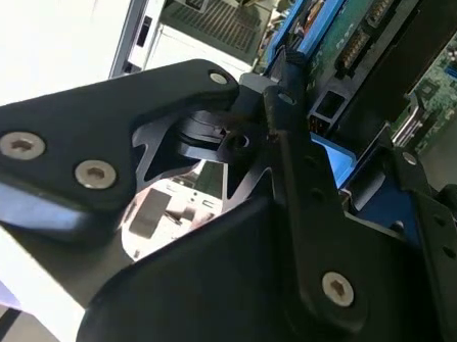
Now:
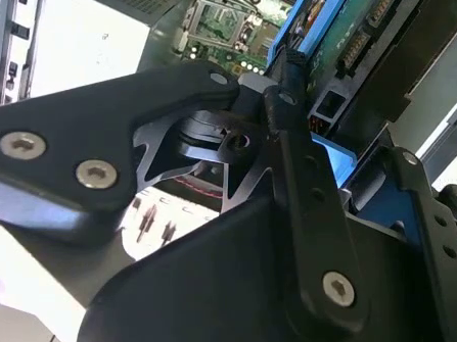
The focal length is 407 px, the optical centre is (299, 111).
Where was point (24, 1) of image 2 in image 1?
[141, 44]
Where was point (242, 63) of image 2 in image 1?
hidden
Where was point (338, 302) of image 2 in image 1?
on the gripper
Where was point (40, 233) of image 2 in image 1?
on the gripper
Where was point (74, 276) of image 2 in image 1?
on the gripper
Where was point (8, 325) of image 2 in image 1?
[33, 329]
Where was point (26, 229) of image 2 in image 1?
on the gripper
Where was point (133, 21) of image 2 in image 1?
[237, 61]
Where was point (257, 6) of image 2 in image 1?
hidden
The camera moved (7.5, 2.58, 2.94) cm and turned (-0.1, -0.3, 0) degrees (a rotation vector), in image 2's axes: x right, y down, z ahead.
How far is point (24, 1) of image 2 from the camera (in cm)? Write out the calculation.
Match in image 1: (141, 44)
Lens distortion: small
Corrected for the turn = (141, 44) rotated by (0.1, 0.3, 0) degrees = (143, 43)
Disparity in x = 143 - 24 = 119 px
Pixels from centre = 143 - 299 = -156 px
Depth = (focal length * move right - pixels from centre * move ahead) / disparity = (407 * 7.5 - (-156) * 2.94) / 119 = (3052.5 - (-458.64)) / 119 = 3511.14 / 119 = 29.5 cm
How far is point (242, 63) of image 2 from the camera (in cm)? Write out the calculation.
Match in image 1: hidden, so can't triangulate
Depth by eye ≈ 46.1 cm
